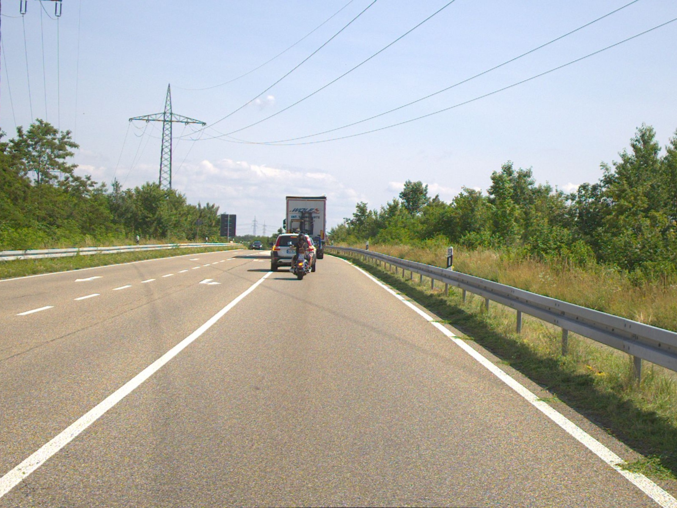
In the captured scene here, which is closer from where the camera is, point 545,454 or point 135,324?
point 545,454

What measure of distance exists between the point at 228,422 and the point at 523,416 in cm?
254

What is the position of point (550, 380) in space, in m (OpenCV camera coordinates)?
(2.21, 1.31, 15.12)

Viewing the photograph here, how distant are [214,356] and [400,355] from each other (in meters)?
2.34

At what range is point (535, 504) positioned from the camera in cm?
819

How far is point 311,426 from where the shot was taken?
37.3 feet

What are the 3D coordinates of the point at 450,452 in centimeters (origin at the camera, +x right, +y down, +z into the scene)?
(79, 139, 1022)

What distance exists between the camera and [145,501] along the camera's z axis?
27.1ft

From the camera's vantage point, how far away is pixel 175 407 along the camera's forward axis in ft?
41.2

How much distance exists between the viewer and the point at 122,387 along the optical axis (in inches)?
552

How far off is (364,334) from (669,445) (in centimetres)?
1166

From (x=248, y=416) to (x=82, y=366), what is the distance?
456 cm

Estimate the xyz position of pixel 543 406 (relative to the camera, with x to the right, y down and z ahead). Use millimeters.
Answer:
(1840, 1354, 12985)

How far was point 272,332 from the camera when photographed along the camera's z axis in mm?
22076

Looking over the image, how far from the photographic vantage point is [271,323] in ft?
79.5

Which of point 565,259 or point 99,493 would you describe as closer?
point 99,493

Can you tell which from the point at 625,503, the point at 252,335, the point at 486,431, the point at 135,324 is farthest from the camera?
the point at 135,324

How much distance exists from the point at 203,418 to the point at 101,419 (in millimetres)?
880

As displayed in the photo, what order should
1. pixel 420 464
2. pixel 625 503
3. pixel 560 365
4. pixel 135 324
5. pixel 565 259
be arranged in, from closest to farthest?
pixel 625 503, pixel 420 464, pixel 560 365, pixel 135 324, pixel 565 259

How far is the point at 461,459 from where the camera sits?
9.80 metres

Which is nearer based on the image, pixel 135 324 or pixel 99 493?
pixel 99 493

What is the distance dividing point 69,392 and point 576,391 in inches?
188

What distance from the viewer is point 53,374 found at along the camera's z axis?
15166mm
